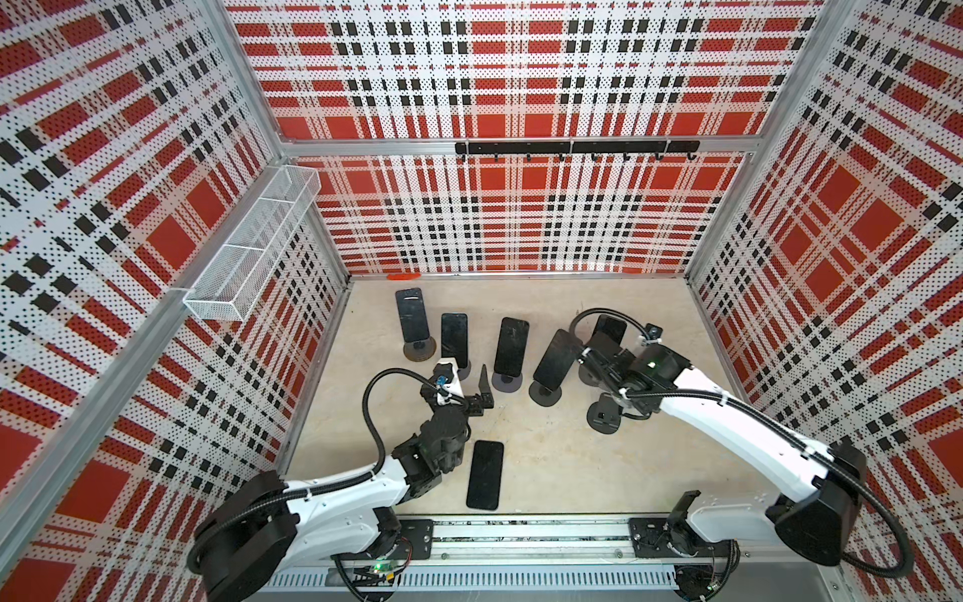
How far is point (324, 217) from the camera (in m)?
1.09
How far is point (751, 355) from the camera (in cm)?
99.1
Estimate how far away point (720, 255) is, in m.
1.12
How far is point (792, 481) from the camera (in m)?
0.42
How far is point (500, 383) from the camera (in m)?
0.98
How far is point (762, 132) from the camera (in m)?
0.90
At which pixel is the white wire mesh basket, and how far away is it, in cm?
(228, 290), 69.4 cm
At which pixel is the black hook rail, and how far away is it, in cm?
(560, 147), 89.6 cm
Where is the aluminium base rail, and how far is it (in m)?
(468, 556), 0.740 m
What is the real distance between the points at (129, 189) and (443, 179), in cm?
63.1
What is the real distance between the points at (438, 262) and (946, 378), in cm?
117.1
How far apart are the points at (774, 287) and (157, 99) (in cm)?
130.3
